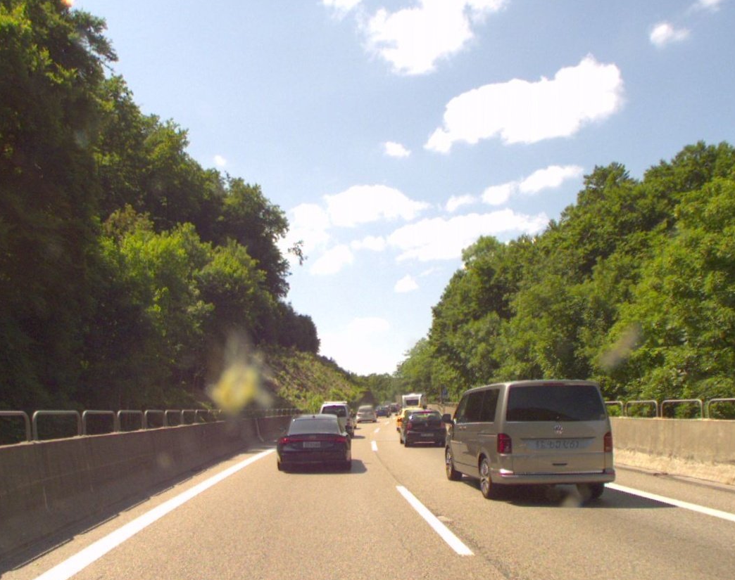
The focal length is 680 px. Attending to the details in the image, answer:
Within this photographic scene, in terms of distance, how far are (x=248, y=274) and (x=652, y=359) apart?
176ft

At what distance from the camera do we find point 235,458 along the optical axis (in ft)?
68.3

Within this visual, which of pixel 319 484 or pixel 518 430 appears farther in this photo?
pixel 319 484

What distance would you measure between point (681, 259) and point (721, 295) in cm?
250

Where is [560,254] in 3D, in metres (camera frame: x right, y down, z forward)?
(14.18, -2.32, 55.98)

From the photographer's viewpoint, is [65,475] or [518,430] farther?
[518,430]

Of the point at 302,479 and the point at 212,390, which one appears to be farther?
the point at 212,390

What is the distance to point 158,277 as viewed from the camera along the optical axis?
56.5 m

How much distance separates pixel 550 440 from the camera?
10.2 meters

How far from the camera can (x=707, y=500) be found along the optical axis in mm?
10869

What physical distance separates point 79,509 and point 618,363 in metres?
27.2

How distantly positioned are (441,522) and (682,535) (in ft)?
8.82

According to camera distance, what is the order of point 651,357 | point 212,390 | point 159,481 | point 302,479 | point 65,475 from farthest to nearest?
1. point 212,390
2. point 651,357
3. point 302,479
4. point 159,481
5. point 65,475

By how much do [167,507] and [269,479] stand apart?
4.69 metres

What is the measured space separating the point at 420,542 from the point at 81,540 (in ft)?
12.7

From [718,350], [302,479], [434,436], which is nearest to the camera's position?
[302,479]

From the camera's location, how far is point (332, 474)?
15.5 m

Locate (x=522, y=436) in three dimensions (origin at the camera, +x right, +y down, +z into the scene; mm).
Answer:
(2262, 2205, 10470)

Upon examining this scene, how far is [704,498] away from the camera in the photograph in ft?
36.7

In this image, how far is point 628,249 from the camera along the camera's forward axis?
54.1m

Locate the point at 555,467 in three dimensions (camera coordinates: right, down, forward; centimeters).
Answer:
(263, 252, 994)

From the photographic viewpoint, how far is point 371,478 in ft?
47.7

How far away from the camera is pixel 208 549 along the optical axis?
6792mm
